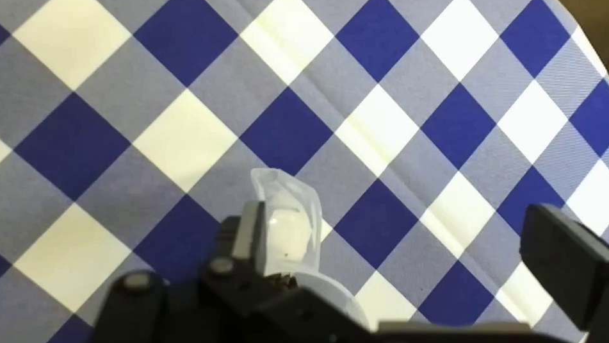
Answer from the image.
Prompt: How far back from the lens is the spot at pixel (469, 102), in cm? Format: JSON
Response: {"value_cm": 32.3}

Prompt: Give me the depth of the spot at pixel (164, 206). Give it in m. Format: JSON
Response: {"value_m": 0.271}

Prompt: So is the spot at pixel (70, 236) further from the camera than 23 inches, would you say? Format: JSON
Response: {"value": false}

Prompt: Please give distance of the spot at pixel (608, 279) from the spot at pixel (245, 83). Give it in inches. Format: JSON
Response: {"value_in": 8.4}

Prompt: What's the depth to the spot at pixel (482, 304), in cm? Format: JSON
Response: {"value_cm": 32.9}

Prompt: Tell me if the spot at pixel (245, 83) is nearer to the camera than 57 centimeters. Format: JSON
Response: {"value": true}

